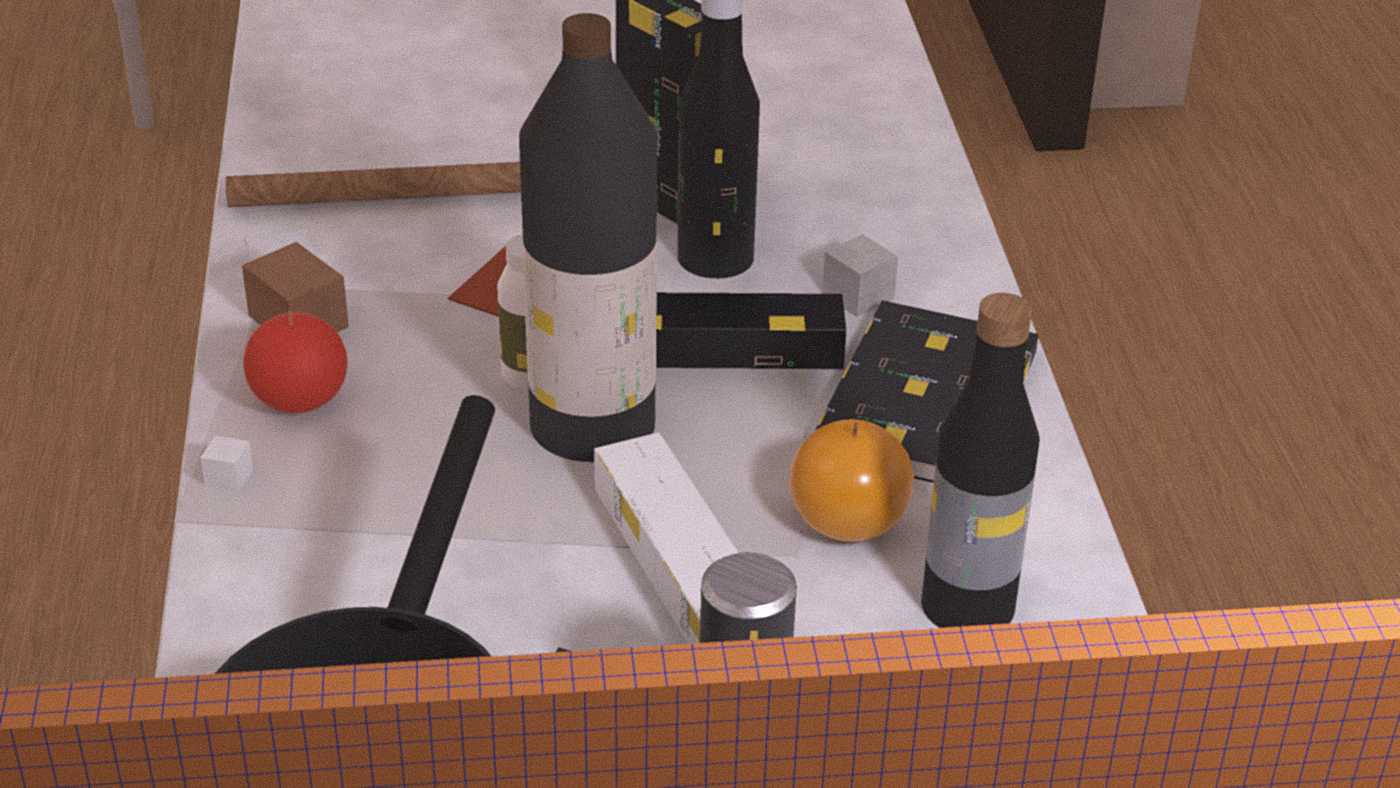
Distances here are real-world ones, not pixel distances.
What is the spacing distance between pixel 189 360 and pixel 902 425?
1.517 metres

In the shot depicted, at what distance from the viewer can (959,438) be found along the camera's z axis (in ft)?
4.193

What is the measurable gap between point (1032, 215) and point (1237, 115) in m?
0.458

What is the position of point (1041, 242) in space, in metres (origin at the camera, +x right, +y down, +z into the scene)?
(0.479, -0.213, 3.045)

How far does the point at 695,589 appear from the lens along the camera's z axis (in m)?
1.333

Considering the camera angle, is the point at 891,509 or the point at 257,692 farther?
the point at 891,509

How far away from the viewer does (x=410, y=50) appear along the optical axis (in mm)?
1946

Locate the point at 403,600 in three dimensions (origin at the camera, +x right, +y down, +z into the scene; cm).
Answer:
(-16.9, 11.8, 123.5)

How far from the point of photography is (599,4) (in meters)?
2.023

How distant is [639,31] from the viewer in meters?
1.657

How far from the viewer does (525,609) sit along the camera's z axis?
1371 mm

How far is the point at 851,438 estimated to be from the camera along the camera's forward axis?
1.393 meters

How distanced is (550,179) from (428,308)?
302 millimetres

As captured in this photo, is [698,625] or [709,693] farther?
[698,625]

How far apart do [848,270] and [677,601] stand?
1.215 feet

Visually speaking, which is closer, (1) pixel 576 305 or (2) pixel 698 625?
(2) pixel 698 625

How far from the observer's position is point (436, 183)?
173.5cm
